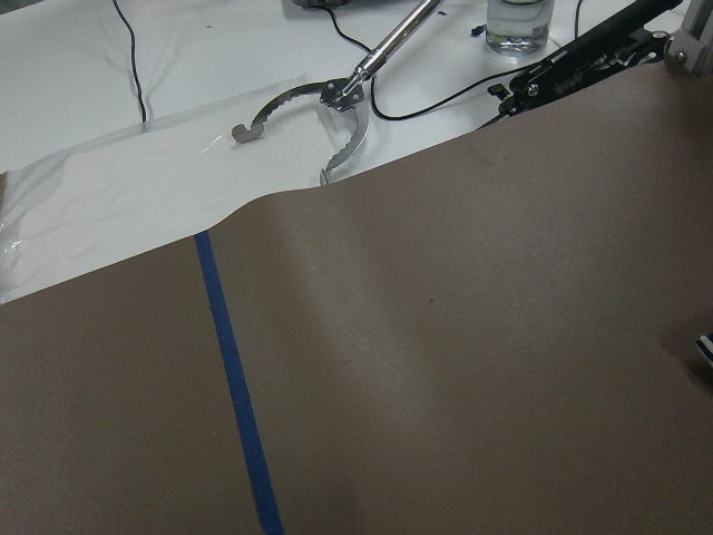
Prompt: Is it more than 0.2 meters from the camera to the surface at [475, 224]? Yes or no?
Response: yes

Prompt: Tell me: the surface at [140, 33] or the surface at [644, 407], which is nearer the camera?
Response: surface at [644, 407]

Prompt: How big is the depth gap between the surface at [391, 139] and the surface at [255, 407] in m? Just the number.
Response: 0.255

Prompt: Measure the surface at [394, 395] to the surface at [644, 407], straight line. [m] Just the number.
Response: 0.124

